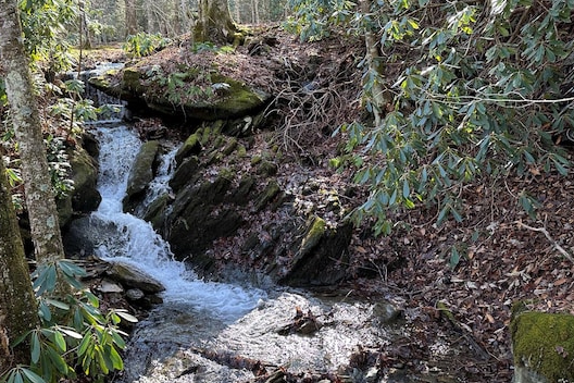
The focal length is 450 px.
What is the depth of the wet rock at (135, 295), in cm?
691.0
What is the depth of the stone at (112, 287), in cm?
662.1
